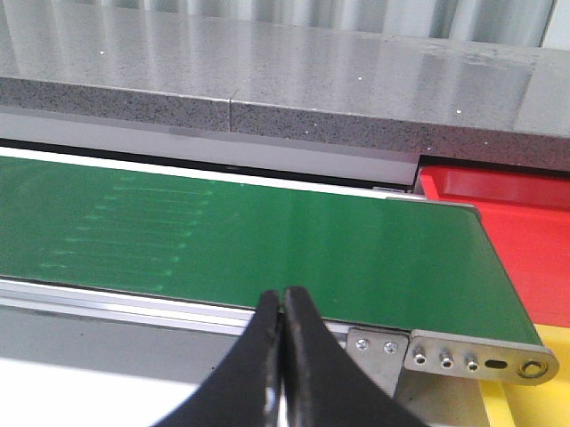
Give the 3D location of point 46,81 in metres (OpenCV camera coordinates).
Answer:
(-0.274, -0.142, 0.515)

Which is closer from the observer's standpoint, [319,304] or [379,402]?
[379,402]

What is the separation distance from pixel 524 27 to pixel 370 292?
0.912 metres

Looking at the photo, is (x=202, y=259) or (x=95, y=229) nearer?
(x=202, y=259)

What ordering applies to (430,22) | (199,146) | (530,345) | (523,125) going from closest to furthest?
1. (530,345)
2. (523,125)
3. (199,146)
4. (430,22)

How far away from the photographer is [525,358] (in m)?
0.240

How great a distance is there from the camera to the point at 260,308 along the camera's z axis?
0.100 m

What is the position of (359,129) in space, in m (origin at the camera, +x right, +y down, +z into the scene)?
(0.086, -0.082, 0.490)

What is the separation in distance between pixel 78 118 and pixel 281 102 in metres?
0.255

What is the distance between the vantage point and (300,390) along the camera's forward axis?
0.072 metres

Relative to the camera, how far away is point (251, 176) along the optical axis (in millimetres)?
552

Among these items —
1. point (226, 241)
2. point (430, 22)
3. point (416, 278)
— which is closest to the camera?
point (416, 278)

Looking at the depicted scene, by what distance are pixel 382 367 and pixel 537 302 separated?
20.1 cm

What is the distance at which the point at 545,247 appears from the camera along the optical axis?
0.449m

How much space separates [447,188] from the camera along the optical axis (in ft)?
1.701

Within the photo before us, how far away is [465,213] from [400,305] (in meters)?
0.139

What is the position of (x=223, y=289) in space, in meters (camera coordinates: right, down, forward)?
(-0.036, 0.053, 0.267)

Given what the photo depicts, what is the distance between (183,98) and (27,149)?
0.241m

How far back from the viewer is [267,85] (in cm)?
55.9

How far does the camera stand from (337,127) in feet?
1.617

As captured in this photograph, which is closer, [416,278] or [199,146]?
[416,278]

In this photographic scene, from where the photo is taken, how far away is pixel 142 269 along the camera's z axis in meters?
0.278

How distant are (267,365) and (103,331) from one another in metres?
0.286
